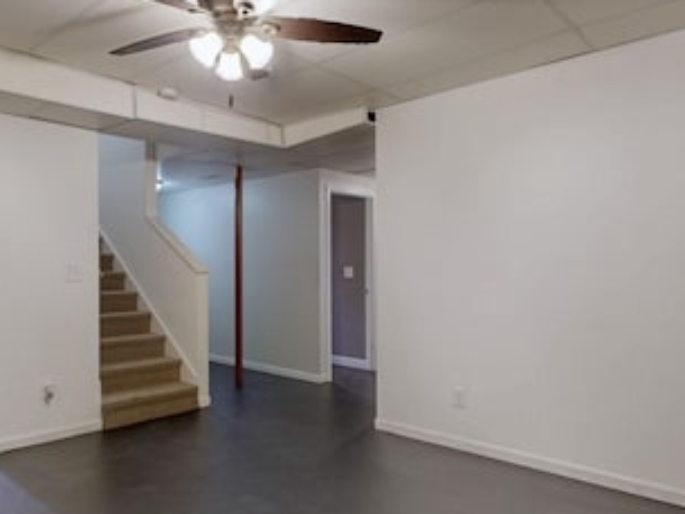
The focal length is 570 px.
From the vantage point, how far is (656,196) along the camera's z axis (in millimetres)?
3097

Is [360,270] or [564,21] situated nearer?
[564,21]

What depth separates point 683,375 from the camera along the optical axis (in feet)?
9.84

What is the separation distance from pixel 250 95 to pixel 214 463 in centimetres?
245

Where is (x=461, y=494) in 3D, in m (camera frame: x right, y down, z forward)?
(0.61, 1.26, 3.06)

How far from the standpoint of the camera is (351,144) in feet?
16.0

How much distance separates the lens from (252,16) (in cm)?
226

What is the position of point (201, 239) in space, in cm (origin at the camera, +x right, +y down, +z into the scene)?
(-186, -22, 715)

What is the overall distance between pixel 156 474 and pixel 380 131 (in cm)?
278

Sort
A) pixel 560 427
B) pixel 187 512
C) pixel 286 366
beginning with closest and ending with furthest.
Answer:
pixel 187 512
pixel 560 427
pixel 286 366

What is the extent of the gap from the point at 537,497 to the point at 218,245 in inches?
190

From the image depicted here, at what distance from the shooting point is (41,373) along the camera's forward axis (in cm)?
368

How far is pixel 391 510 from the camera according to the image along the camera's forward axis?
2.82m

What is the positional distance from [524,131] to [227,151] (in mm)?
2543

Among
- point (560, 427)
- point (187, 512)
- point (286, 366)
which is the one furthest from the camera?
point (286, 366)

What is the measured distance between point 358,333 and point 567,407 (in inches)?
140

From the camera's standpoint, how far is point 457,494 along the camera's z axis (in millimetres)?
3055

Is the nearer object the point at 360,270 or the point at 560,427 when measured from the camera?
the point at 560,427

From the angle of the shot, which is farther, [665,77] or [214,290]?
[214,290]

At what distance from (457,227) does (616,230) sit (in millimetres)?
942

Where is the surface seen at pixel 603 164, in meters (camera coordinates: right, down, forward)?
(1.38, -0.49, 3.27)

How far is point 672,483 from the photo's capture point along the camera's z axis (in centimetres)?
303

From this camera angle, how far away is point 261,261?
21.1ft
